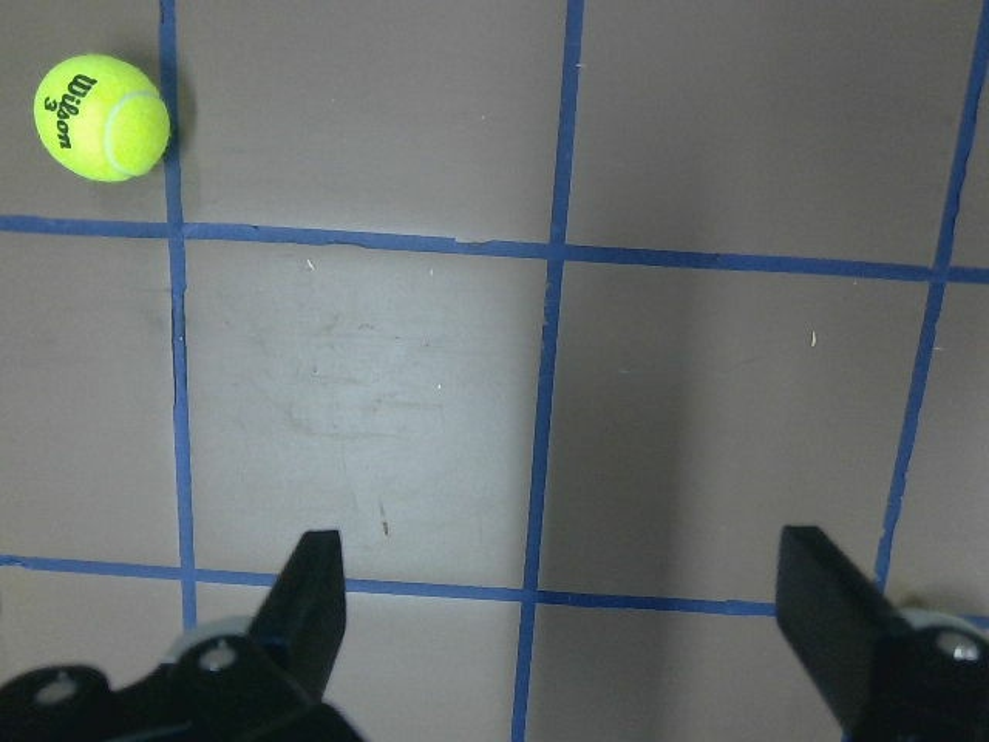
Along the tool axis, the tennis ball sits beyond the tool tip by 24 cm.
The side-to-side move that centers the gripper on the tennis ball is 23 cm left.
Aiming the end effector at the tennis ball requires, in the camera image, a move up.
